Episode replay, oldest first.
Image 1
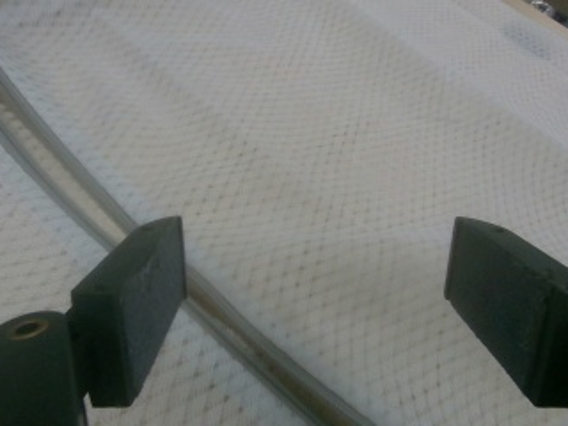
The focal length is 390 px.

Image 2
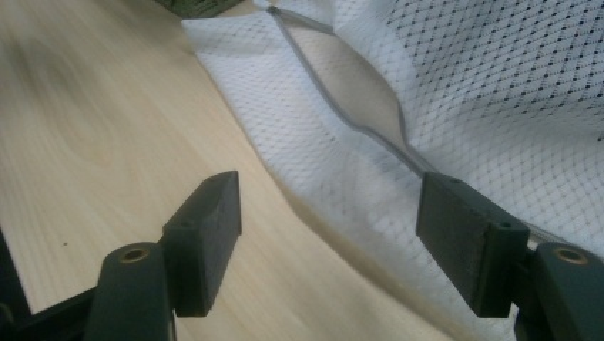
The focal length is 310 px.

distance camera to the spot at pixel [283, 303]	6 inches
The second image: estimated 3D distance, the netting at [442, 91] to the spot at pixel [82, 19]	13 inches
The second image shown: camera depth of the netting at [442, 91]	7 inches
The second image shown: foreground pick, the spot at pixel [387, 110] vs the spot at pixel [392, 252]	The spot at pixel [392, 252]
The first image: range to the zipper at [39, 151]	7 inches
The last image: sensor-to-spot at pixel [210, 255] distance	3 inches
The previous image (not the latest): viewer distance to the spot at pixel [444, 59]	11 inches
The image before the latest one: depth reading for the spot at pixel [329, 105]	9 inches
